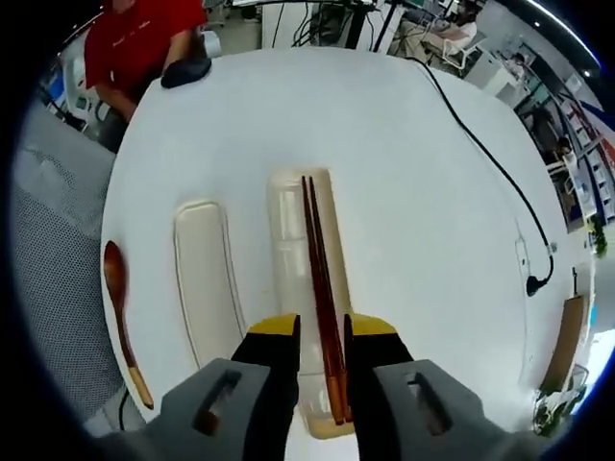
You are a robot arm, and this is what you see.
Looking at the long pale cutlery case located at (289, 239) and the white table located at (413, 192), what sits nearer the lens is the long pale cutlery case.
The vector from the long pale cutlery case located at (289, 239) to the surface at (228, 249) has a length of 5.4 cm.
The depth of the surface at (228, 249) is 16.1 cm.
In the depth comparison of the surface at (145, 239) and the surface at (170, 111), the closer one is the surface at (145, 239).
